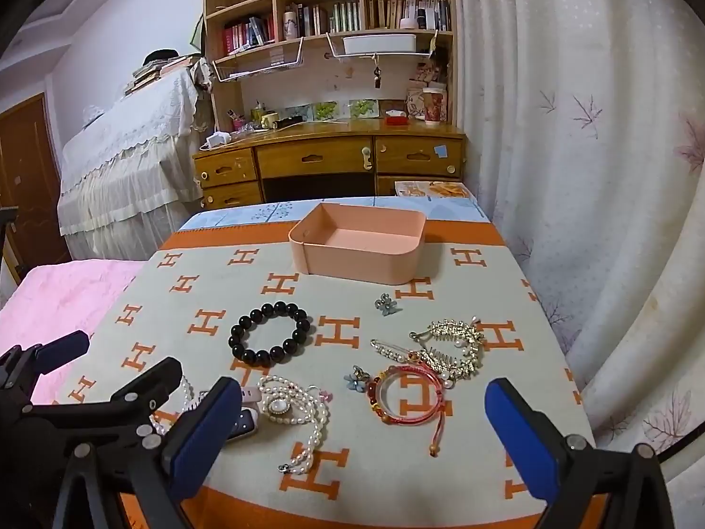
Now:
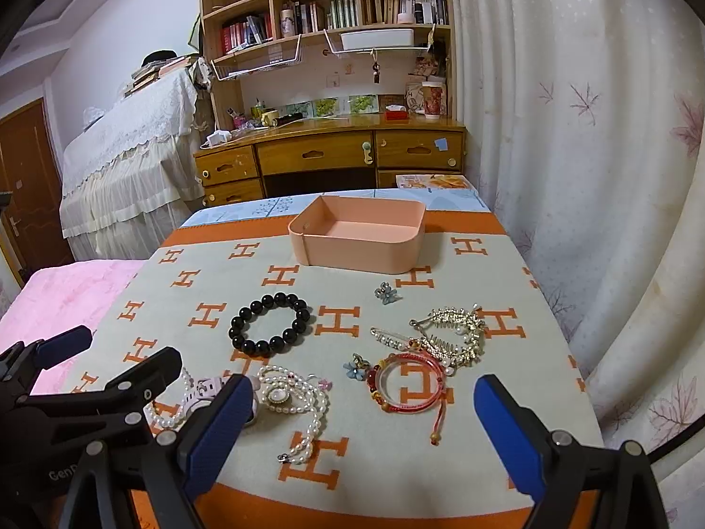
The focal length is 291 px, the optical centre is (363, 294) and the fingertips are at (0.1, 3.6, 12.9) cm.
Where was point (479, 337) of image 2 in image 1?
[478, 350]
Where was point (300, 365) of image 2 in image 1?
[300, 376]
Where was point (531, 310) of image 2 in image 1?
[529, 323]
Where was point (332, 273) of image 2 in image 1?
[332, 282]
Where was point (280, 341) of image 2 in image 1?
[280, 351]
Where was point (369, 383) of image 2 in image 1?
[369, 395]
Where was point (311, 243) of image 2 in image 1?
[312, 252]
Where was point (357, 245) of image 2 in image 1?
[357, 255]
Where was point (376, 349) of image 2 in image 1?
[376, 361]
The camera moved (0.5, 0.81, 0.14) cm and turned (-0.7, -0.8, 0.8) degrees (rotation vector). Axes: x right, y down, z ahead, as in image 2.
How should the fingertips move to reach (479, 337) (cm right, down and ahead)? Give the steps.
Same point in image 1: (478, 350)
Lens distortion: small
Corrected for the turn = (478, 350) rotated by (0.7, 0.8, -0.8) degrees = (483, 345)
Shift in y = 345 - 337 = 8 px, too small to triangulate
Estimated depth ≈ 27.2 cm
Right of the camera ≈ 11.6 cm
Down from the camera ≈ 4.2 cm
From the fingertips = (right, down, depth) - fingertips = (11.6, 4.2, 27.2) - (0.1, 3.6, 12.9) = (11.5, 0.6, 14.3) cm
Between the fingers? no
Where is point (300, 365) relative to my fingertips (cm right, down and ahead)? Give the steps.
Same point in image 1: (300, 376)
Lens distortion: small
Corrected for the turn = (300, 376) rotated by (0.7, 0.8, -0.8) degrees = (306, 373)
Shift in y = 373 - 365 = 8 px, too small to triangulate
Estimated depth ≈ 26.5 cm
Right of the camera ≈ -6.0 cm
Down from the camera ≈ 6.7 cm
From the fingertips = (right, down, depth) - fingertips = (-6.0, 6.7, 26.5) - (0.1, 3.6, 12.9) = (-6.1, 3.1, 13.6) cm
Between the fingers? no
